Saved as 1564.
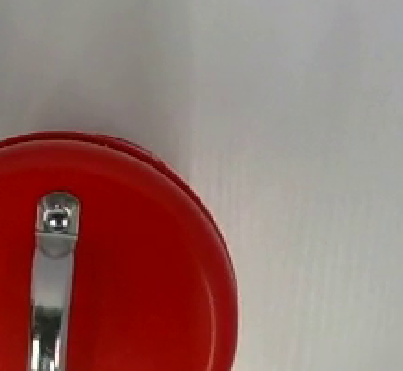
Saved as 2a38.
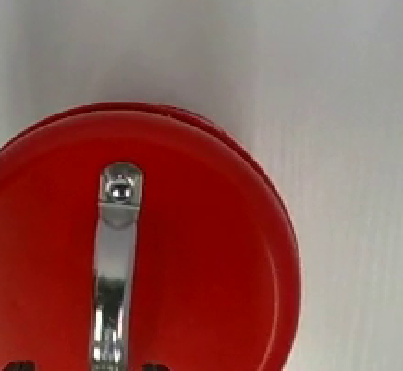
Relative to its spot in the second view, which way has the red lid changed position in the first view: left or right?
Left

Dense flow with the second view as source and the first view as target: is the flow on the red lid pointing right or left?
Left

